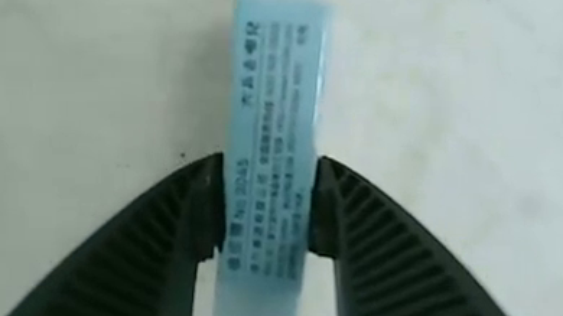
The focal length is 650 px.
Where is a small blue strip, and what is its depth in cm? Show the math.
Position in the image: (282, 80)
Endpoints: (225, 157), (315, 166)
Size in the image = sqrt((315 - 225)**2 + (166 - 157)**2) = 90 px
True size ~ 1.7 cm
Distance = focal length * true size / size in the image = 650 * 1.7 / 90 = 12.3 cm
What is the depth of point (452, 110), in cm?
13.4
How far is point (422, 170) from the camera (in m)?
0.136
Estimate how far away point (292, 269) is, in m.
0.127
